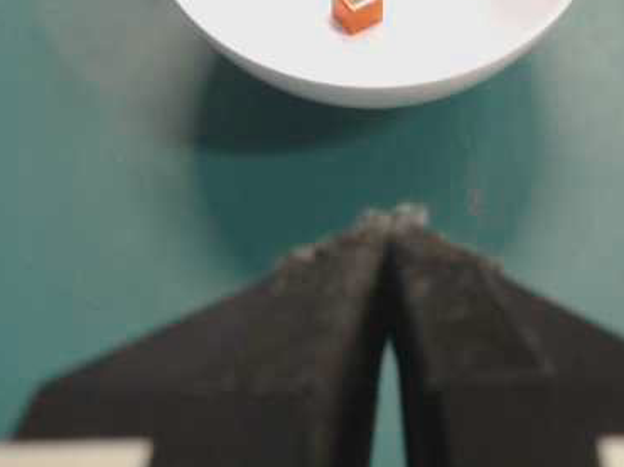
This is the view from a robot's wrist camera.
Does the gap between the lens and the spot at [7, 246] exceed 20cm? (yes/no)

Yes.

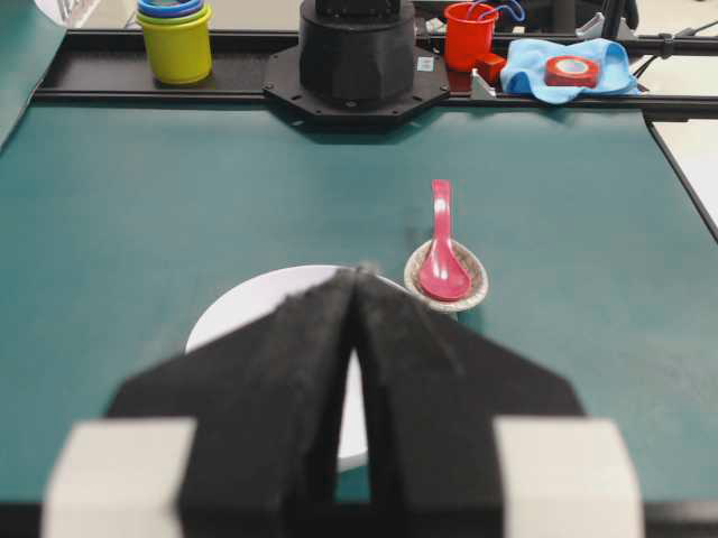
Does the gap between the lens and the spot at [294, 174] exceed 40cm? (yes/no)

Yes.

